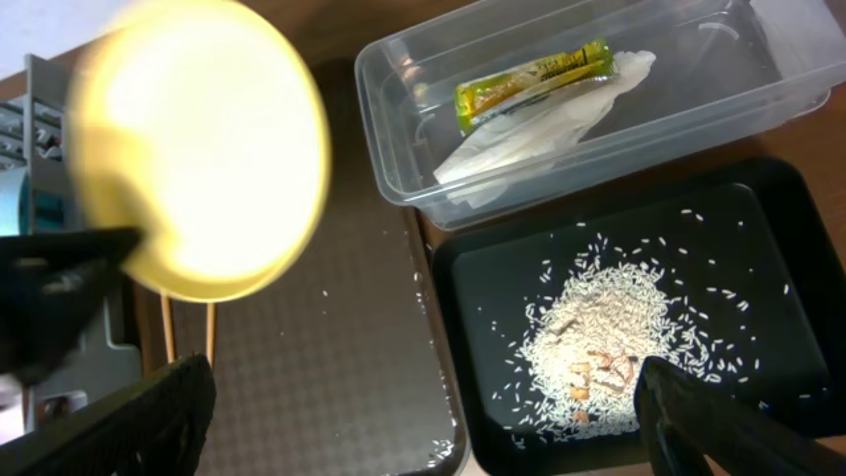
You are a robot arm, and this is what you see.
From the end effector fingertips to the black tray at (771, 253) it is 35 cm.
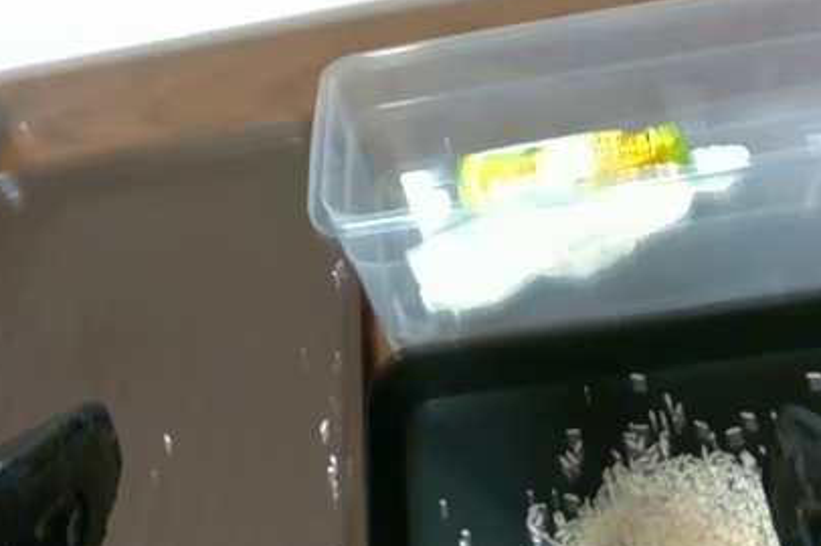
From the end effector fingertips to the black tray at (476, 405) it is 24 cm.
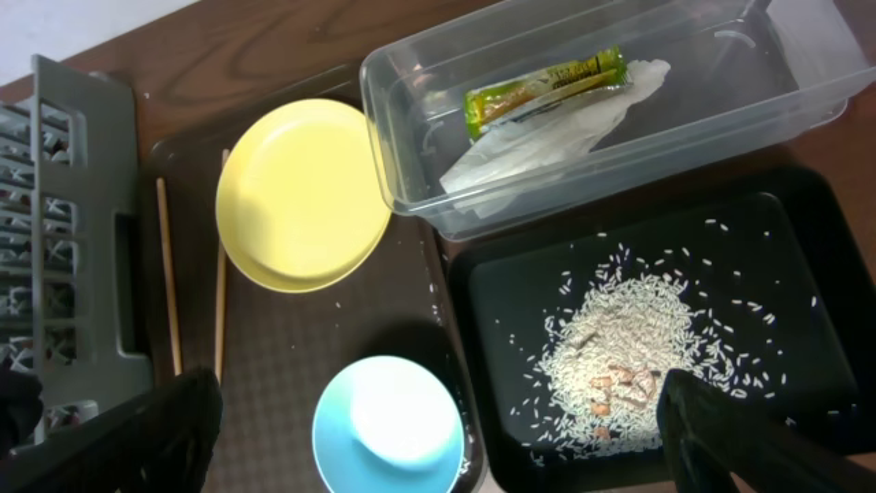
From the end effector fingertips to the black tray at (780, 203) it is 36 cm.
